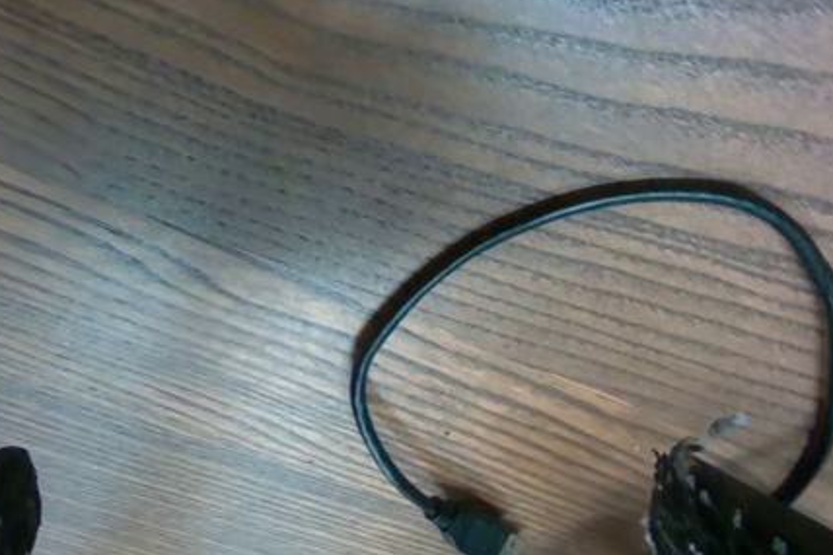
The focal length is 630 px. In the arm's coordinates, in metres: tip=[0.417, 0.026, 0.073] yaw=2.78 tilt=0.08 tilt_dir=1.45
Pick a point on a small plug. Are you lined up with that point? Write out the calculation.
Small plug: pixel (470, 522)
Spot straight below the gripper: (339, 233)
Offset right in the picture ~ 0.046 m
Offset up in the picture ~ -0.112 m
Picture right, in the arm's axes = (cos(yaw), sin(yaw)) = (cos(2.78), sin(2.78)) = (-0.935, 0.354)
Picture up, in the arm's axes = (-sin(yaw), cos(yaw)) = (-0.354, -0.935)
Move = offset right * picture right + offset up * picture up = 0.046 * (-0.935, 0.354) + (-0.112) * (-0.354, -0.935) = (-0.003, 0.121) m
Goal = tip + move = (0.417, 0.026) + (-0.003, 0.121) = (0.414, 0.147) m
Length of the move = sqrt((-0.003)**2 + 0.121**2) = 0.121 m
Lined up (within 0.02 m)? 0.121 >= 0.02, so no
